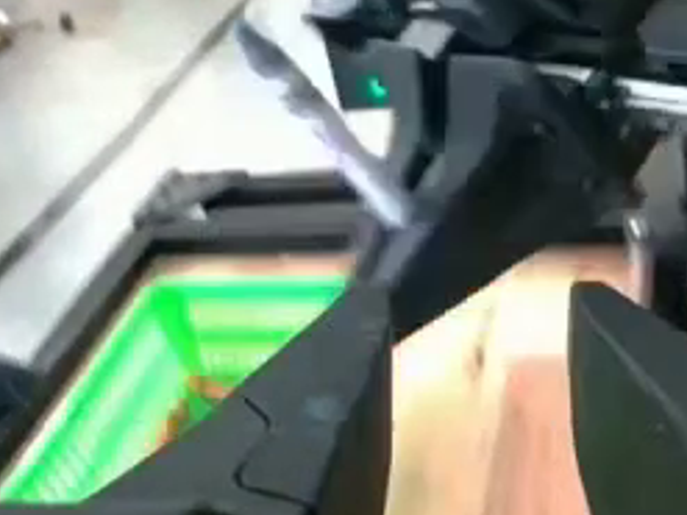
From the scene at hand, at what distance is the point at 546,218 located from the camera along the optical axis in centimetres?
23.2

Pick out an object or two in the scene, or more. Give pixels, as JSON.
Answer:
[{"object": "crayon", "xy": [312, 104]}]

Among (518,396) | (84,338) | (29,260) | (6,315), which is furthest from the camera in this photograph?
(29,260)

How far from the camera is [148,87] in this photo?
3.28 m

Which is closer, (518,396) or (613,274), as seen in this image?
(518,396)

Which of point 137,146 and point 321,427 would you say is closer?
point 321,427

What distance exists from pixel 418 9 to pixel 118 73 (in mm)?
3393

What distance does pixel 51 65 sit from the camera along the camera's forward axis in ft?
12.05

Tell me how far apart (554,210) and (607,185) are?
16mm

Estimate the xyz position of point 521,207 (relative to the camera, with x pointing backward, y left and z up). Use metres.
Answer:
(-0.228, -0.046, 0.013)

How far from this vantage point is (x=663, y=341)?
0.09 meters

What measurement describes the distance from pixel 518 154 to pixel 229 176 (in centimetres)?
43.4

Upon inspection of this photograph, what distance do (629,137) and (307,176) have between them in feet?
1.36

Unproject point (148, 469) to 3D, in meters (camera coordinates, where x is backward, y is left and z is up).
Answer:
(-0.065, 0.013, -0.014)

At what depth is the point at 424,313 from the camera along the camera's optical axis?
23.0 centimetres

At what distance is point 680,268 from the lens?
410 mm

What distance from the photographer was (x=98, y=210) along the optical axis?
8.533 feet

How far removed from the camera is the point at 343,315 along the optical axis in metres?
0.09
